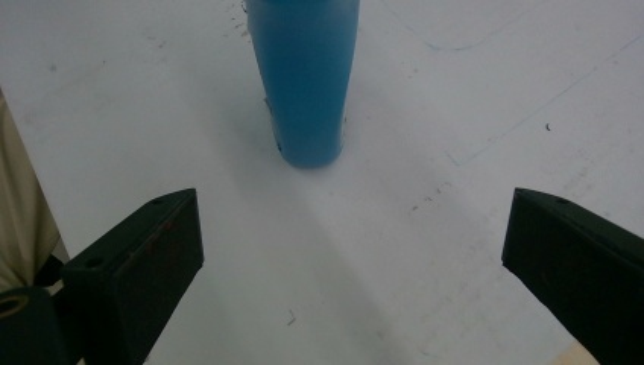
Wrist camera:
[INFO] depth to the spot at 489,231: 8.6 inches
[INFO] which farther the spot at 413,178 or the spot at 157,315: the spot at 413,178
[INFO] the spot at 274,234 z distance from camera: 8.6 inches
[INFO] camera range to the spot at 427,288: 8.1 inches
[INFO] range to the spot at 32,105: 9.9 inches
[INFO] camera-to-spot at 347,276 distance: 8.2 inches
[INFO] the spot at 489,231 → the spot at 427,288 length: 2.3 inches
